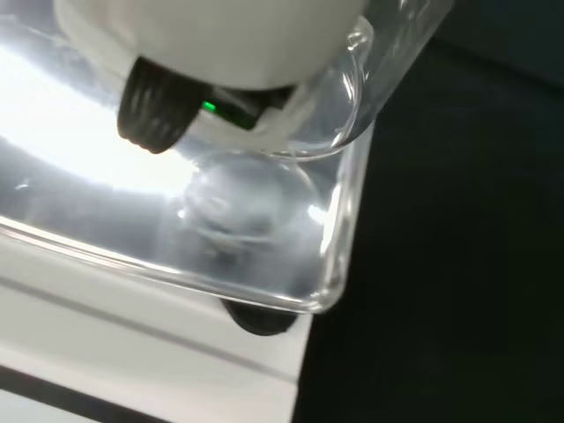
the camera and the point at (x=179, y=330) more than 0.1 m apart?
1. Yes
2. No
1. Yes
